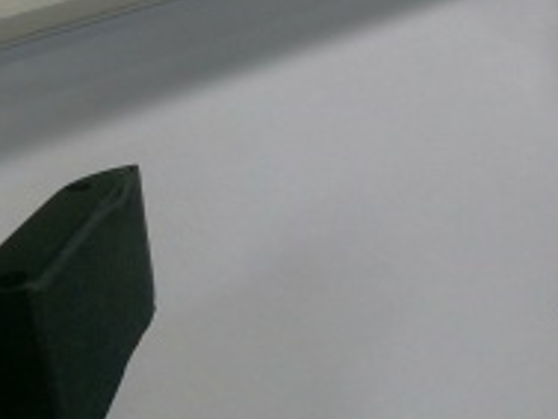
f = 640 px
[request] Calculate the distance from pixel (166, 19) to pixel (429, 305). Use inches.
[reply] 5.9 in
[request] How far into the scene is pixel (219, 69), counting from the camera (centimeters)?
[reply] 24.7 cm
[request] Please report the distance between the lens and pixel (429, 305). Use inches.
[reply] 8.1 in
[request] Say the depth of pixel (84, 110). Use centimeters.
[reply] 22.5 cm
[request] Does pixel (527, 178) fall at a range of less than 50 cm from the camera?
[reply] yes
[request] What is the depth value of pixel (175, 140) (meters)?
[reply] 0.225 m
